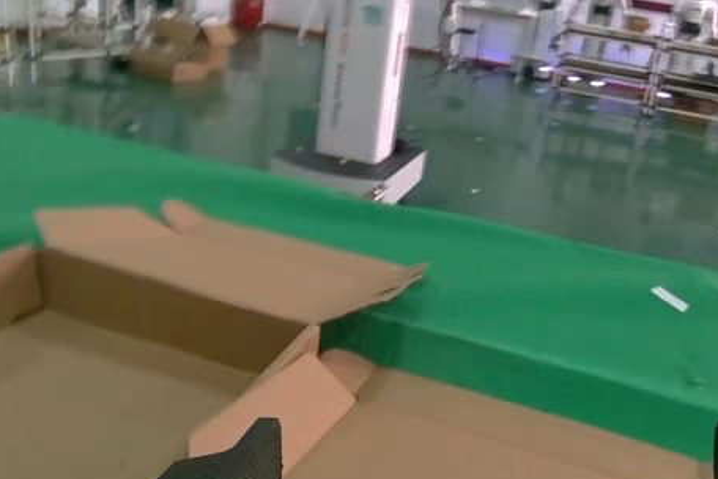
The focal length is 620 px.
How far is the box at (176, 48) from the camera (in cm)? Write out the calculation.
Physical span ≈ 62.1 cm
Endpoints: (149, 44), (226, 58)
Span in the image = √((226 − 149)² + (58 − 44)²) = 78 px
Distance from the camera = focal length × physical span ÷ span in the image = 620 × 62.1 ÷ 78 = 493.6 cm
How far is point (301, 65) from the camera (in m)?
5.863
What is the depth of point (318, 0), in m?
6.897
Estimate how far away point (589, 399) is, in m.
0.463
